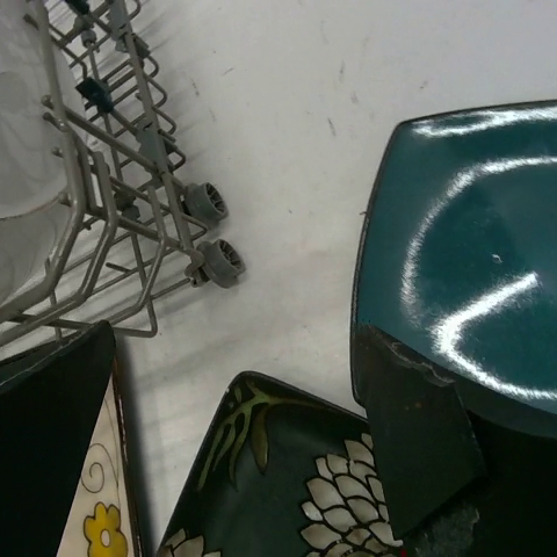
Operator: Which way, left or right, should the rack at 120,145 be pushed, as seen from the camera, to bring it to the middle of the picture?
Robot: Right
Operator: Would turning the camera right swing it away from or toward the rack at 120,145?
Robot: Away from
Operator: If this photo were rotated 90 degrees clockwise, would the teal plate at 491,258 end up nearer the top or bottom?
Robot: Bottom
Operator: For the part of the teal plate at 491,258 to be kept by the crop, which half of the frame should be trimmed off, left or right?
Robot: Left
